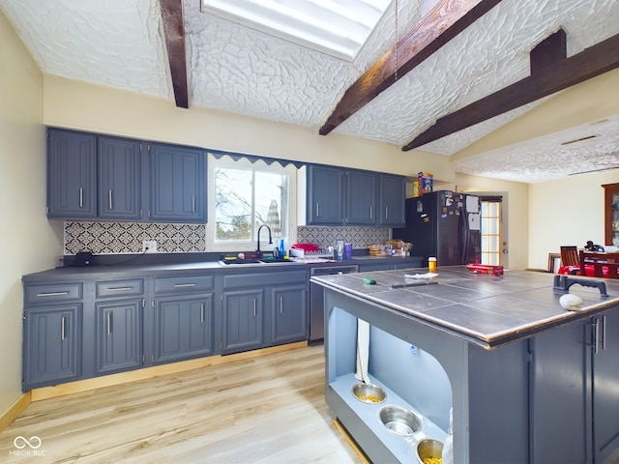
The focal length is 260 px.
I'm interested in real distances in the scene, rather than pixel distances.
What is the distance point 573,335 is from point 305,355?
6.92 ft

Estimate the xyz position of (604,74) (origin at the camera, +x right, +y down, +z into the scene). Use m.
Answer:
(2.97, -1.58, 2.61)

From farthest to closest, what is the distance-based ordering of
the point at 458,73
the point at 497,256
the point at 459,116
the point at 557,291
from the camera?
the point at 497,256 → the point at 459,116 → the point at 458,73 → the point at 557,291

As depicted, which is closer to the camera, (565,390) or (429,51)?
(565,390)

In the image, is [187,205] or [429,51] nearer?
[429,51]

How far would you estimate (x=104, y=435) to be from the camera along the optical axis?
1.58 m

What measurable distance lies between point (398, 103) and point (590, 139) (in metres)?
2.50

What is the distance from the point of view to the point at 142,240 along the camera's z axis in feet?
8.72

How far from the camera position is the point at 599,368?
1.24 m

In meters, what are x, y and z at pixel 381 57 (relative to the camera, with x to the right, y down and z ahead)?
(0.65, -1.57, 2.33)

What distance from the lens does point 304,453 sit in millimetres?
1443

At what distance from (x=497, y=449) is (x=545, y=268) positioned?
22.7ft

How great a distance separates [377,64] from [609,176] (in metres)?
5.76

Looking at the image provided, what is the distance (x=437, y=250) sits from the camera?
354cm

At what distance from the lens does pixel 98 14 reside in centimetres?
177

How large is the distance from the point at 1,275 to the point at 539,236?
27.8 ft

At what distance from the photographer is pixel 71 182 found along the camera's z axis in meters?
2.20

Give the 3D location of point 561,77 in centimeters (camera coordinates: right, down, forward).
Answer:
(228, -139, 233)

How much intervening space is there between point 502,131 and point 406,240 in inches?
77.3

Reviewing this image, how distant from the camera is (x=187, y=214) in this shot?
103 inches

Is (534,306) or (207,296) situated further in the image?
(207,296)

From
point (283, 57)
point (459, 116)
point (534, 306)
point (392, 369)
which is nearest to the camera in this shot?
point (534, 306)

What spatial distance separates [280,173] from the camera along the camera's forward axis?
3418mm
